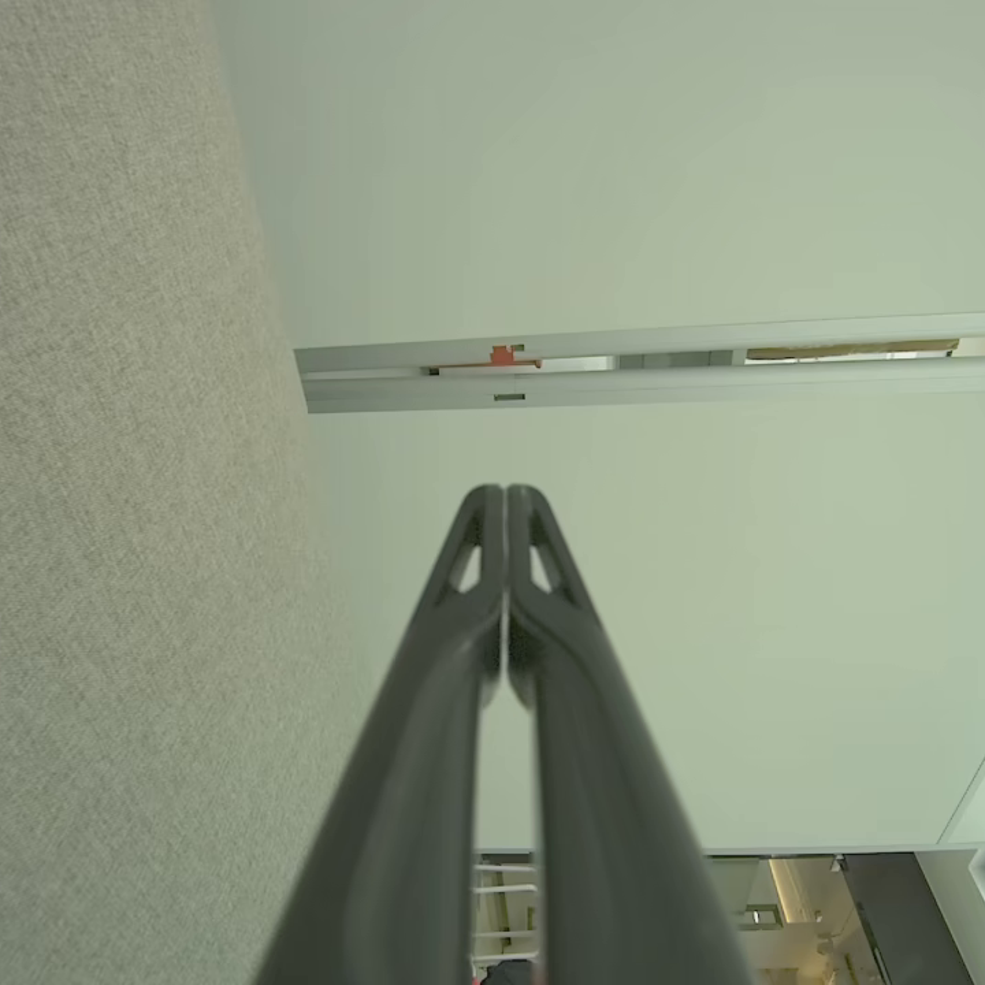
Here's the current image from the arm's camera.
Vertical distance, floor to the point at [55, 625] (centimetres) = 0
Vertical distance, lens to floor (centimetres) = 15
